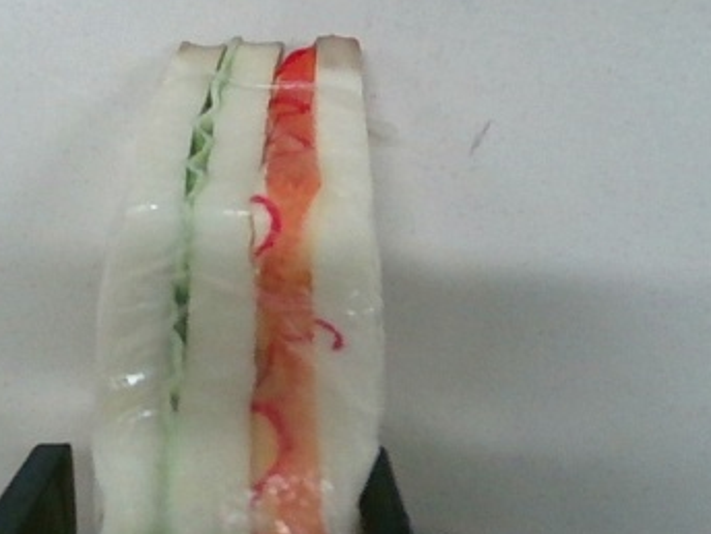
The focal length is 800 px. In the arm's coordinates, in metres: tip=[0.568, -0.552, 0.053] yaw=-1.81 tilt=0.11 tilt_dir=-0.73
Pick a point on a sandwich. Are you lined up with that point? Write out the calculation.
Sandwich: pixel (238, 379)
Spot straight below the gripper: (214, 481)
Offset right in the picture ≈ 0.005 m
Offset up in the picture ≈ 0.027 m
Picture right, in the arm's axes = (cos(yaw), sin(yaw)) = (cos(-1.81), sin(-1.81)) = (-0.237, -0.972)
Picture up, in the arm's axes = (-sin(yaw), cos(yaw)) = (0.972, -0.237)
Move = offset right × picture right + offset up × picture up = 0.005 × (-0.237, -0.972) + 0.027 × (0.972, -0.237) = (0.025, -0.011) m
Target = tip + move = (0.568, -0.552) + (0.025, -0.011) = (0.593, -0.563) m
Length of the move = √(0.025² + (-0.011)²) = 0.027 m
Lined up (within 0.02 m)? 0.027 ≥ 0.02, so no
